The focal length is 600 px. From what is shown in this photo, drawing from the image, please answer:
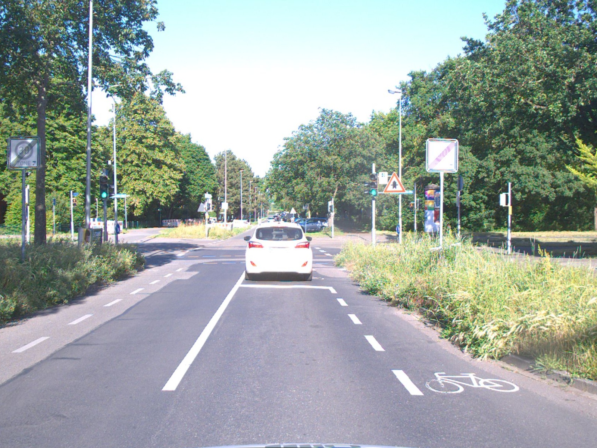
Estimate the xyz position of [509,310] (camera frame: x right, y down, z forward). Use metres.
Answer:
(2.83, 1.11, 8.18)

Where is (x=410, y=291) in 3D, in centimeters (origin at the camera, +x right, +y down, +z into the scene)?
(203, 116, 1093)

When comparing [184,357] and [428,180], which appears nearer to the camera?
[184,357]

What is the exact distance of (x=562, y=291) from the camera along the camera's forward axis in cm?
863

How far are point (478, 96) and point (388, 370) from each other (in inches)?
899

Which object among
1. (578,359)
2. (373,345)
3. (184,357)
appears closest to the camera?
(578,359)

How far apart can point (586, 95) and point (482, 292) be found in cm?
1993

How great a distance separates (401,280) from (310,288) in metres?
2.73

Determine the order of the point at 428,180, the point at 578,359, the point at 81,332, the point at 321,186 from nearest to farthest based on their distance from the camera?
the point at 578,359 < the point at 81,332 < the point at 321,186 < the point at 428,180

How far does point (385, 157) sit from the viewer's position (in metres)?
67.0

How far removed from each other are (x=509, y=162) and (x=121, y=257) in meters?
52.3

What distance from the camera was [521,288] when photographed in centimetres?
952

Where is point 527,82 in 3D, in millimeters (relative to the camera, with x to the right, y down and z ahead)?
(9756, -5754, 26009)

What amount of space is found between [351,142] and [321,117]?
4.84m

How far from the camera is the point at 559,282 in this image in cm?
898

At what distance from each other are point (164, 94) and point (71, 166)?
46.0 meters

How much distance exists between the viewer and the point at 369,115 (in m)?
68.5

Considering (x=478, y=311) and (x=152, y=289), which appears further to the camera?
(x=152, y=289)

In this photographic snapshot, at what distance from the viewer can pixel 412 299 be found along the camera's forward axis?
10.9m

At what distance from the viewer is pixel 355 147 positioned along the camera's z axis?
57.2 m

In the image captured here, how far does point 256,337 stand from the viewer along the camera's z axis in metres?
8.15

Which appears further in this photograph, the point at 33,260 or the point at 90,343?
the point at 33,260

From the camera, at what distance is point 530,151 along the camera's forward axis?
172 ft
